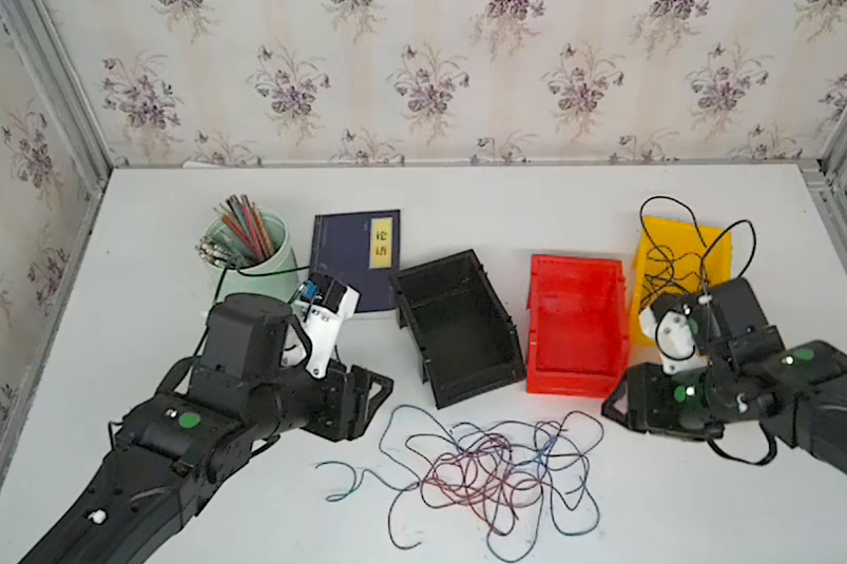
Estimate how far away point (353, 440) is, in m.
0.71
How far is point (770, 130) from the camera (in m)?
1.24
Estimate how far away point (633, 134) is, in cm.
124.7
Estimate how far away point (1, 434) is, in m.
0.98
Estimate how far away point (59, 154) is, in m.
1.15
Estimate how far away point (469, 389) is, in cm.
94.5
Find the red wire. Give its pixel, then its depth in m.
(499, 482), 0.892 m
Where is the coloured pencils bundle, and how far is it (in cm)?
(238, 233), 97.3 cm
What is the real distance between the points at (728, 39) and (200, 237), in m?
0.79
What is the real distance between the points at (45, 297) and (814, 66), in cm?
117.2
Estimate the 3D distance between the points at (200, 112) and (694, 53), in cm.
74.8
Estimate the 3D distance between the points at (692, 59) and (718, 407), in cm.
62.0
